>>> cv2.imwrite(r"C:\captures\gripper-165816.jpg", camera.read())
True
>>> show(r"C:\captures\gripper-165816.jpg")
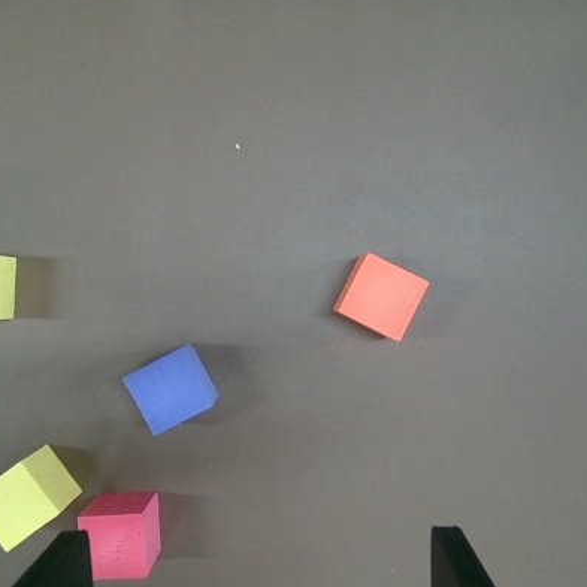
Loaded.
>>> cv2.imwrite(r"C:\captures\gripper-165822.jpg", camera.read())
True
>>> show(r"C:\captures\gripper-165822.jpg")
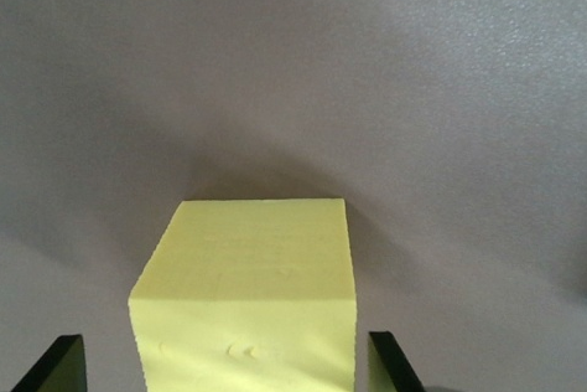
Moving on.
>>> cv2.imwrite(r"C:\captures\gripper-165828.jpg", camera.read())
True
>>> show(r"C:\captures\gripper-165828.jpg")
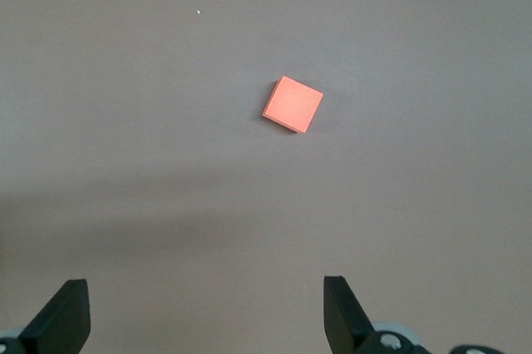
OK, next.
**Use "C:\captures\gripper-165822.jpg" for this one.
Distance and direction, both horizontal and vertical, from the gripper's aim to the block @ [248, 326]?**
Right 0.8 centimetres, up 1.9 centimetres

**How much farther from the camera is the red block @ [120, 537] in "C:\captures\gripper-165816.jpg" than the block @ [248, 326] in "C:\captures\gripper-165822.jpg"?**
39.4 centimetres

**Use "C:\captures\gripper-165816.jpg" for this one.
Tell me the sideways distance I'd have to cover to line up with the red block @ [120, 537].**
Left 15.0 centimetres

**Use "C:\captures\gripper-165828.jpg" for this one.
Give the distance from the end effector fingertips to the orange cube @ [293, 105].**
41.4 centimetres

